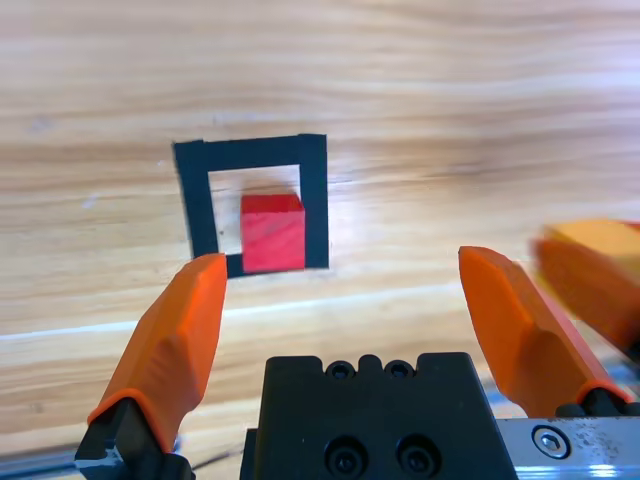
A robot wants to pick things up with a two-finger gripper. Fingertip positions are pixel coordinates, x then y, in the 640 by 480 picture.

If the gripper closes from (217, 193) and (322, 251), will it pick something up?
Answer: Yes

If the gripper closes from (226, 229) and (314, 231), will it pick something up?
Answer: Yes

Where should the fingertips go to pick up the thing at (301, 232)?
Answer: [[227, 228], [314, 223]]

